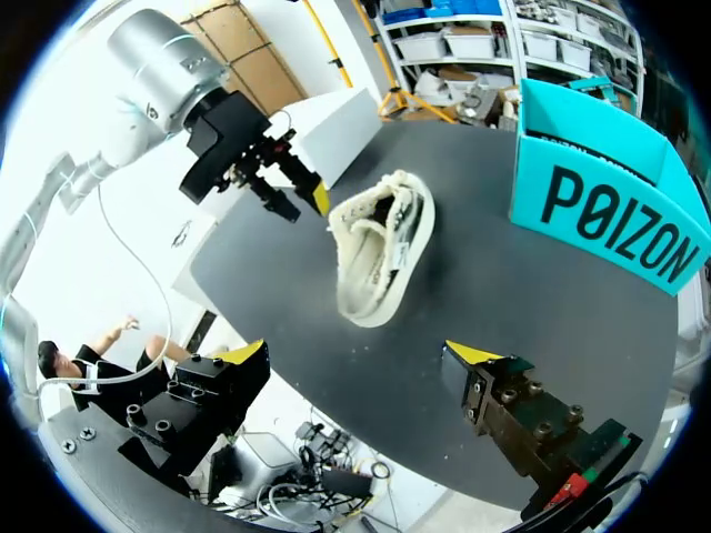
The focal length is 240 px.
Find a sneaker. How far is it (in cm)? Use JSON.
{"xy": [381, 227], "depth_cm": 30.5}
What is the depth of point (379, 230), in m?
0.303
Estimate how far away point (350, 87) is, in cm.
131.7
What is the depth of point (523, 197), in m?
0.253
